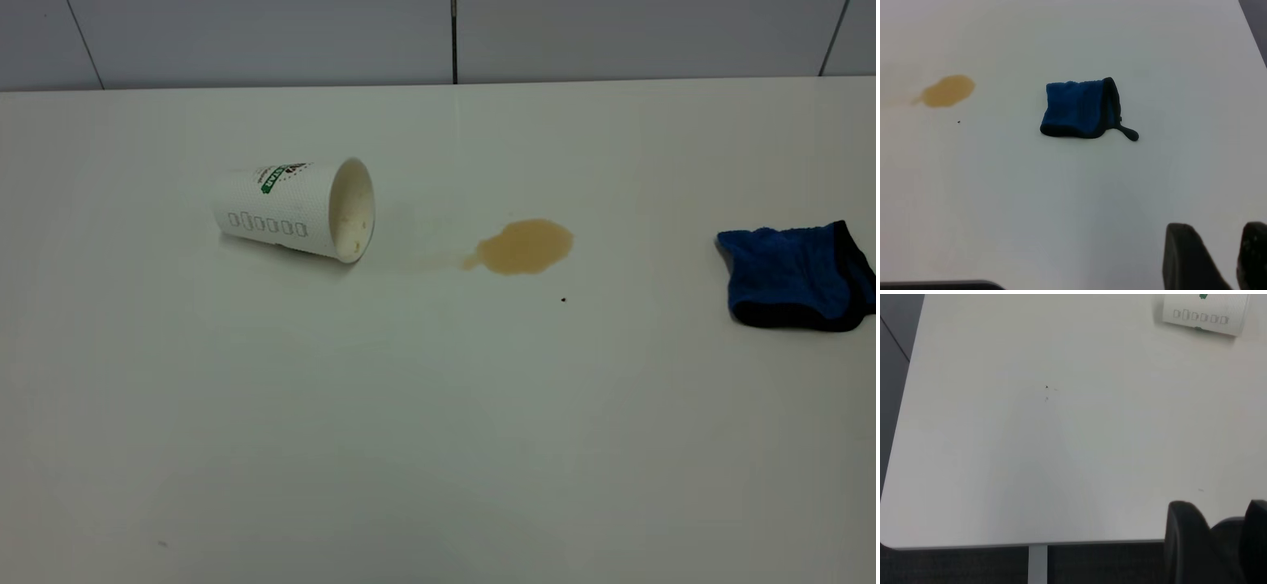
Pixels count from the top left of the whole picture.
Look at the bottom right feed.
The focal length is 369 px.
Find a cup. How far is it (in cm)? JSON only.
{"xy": [1205, 311], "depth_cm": 56.1}
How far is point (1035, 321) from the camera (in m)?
0.623
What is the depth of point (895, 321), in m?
1.016
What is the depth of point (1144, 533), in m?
0.470
